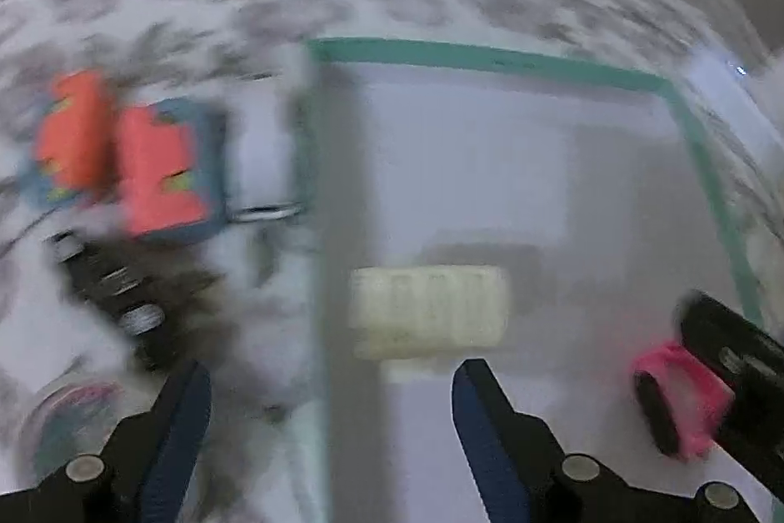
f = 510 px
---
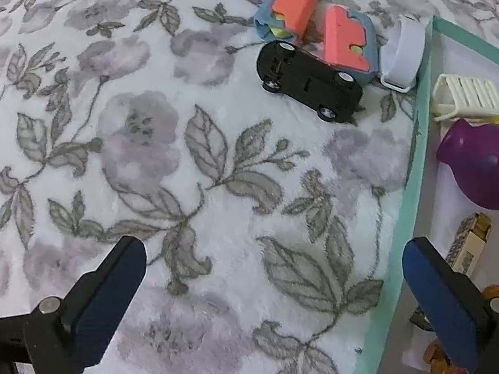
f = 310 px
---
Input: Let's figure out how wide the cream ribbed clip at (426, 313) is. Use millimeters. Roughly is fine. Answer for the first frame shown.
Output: 31
